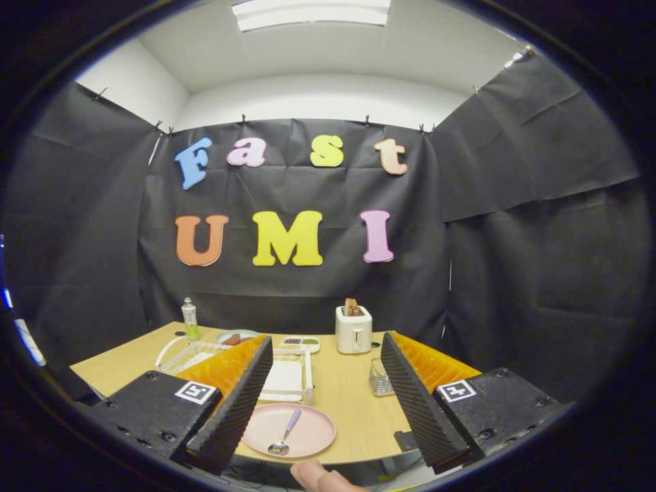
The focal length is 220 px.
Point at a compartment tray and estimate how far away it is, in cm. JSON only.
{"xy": [302, 343], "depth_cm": 78.0}
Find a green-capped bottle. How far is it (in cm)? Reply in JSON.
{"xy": [190, 320], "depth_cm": 70.9}
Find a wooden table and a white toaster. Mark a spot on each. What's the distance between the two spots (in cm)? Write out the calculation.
Wooden table: at (349, 396), depth ~ 44.1 cm
White toaster: at (353, 329), depth ~ 71.1 cm
Difference in the image plane ~ 12.1 cm
Depth difference = 71.1 - 44.1 = 27.0 cm
Distance = sqrt(difference in the image plane**2 + depth difference**2) = sqrt(12.1**2 + 27.0**2) = 29.6 cm
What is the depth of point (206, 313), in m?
0.96
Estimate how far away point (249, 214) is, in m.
1.03
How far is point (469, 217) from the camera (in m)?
0.90
